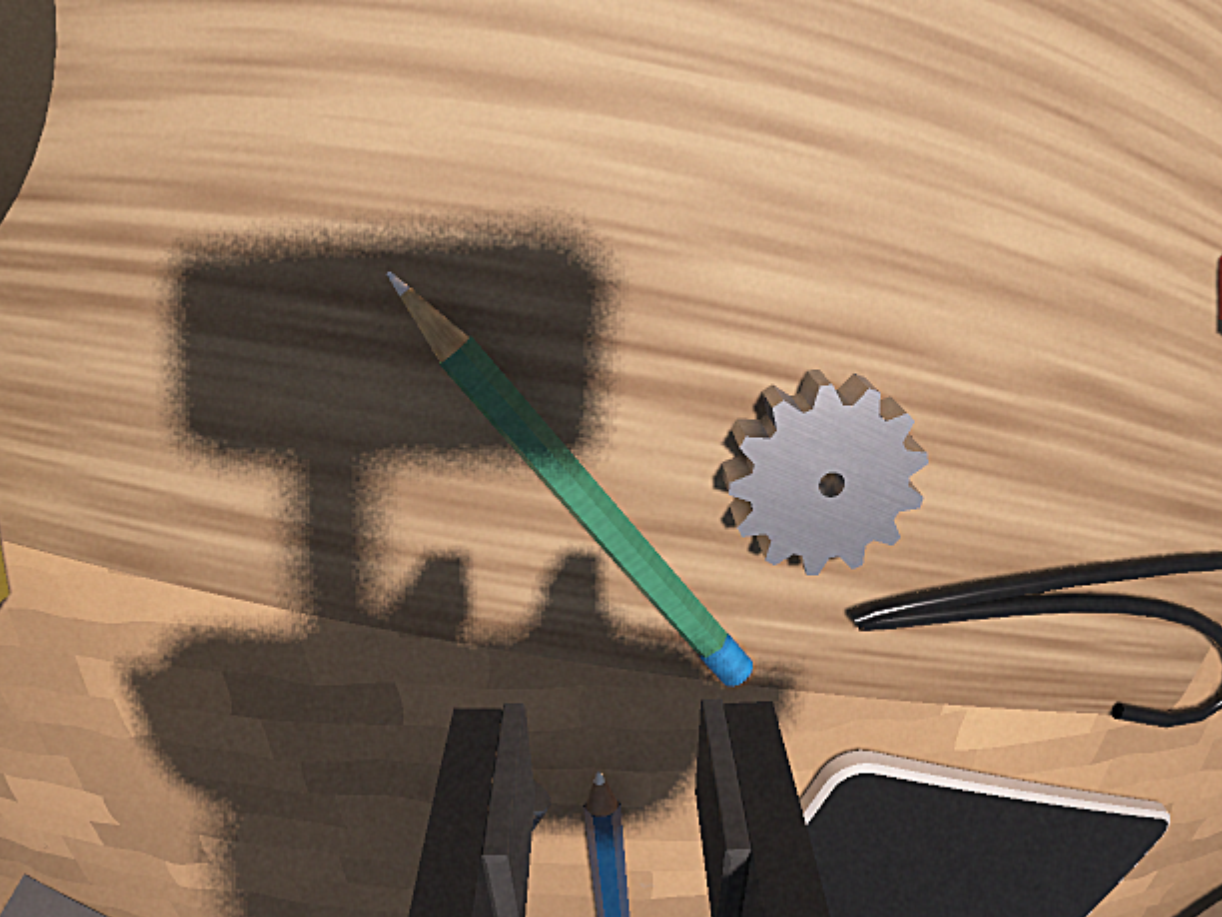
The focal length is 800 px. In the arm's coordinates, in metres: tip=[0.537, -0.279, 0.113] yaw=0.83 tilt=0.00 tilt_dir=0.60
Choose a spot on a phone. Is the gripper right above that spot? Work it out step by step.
Phone: pixel (967, 850)
Spot straight below the gripper: (606, 454)
Error right in the image ≈ 0.107 m
Error up in the image ≈ -0.127 m
Image right, in the arm's axes = (cos(yaw), sin(yaw)) = (cos(0.83), sin(0.83)) = (0.675, 0.738)
Image up, in the arm's axes = (-sin(yaw), cos(yaw)) = (-0.738, 0.675)
Move = error right · image right + error up · image up = 0.107 · (0.675, 0.738) + (-0.127) · (-0.738, 0.675) = (0.166, -0.007) m
Goal = tip + move = (0.537, -0.279) + (0.166, -0.007) = (0.703, -0.286) m
Distance to move = √(0.166² + (-0.007)²) = 0.166 m
Lined up (within 0.02 m)? 0.166 ≥ 0.02, so no
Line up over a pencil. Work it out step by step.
Pencil: pixel (576, 488)
Spot straight below the gripper: (606, 454)
Error right in the image ≈ -0.006 m
Error up in the image ≈ -0.004 m
Image right, in the arm's axes = (cos(yaw), sin(yaw)) = (cos(0.83), sin(0.83)) = (0.675, 0.738)
Image up, in the arm's axes = (-sin(yaw), cos(yaw)) = (-0.738, 0.675)
Move = error right · image right + error up · image up = -0.006 · (0.675, 0.738) + (-0.004) · (-0.738, 0.675) = (-0.001, -0.007) m
Goal = tip + move = (0.537, -0.279) + (-0.001, -0.007) = (0.536, -0.286) m
Distance to move = √((-0.001)² + (-0.007)²) = 0.007 m
Lined up before the move (within 0.02 m)? 0.007 < 0.02, so yes
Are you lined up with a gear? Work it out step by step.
Gear: pixel (811, 452)
Spot straight below the gripper: (606, 454)
Error right in the image ≈ 0.040 m
Error up in the image ≈ 0.004 m
Image right, in the arm's axes = (cos(yaw), sin(yaw)) = (cos(0.83), sin(0.83)) = (0.675, 0.738)
Image up, in the arm's axes = (-sin(yaw), cos(yaw)) = (-0.738, 0.675)
Move = error right · image right + error up · image up = 0.040 · (0.675, 0.738) + 0.004 · (-0.738, 0.675) = (0.024, 0.032) m
Goal = tip + move = (0.537, -0.279) + (0.024, 0.032) = (0.561, -0.247) m
Distance to move = √(0.024² + 0.032²) = 0.040 m
Lined up (within 0.02 m)? 0.040 ≥ 0.02, so no
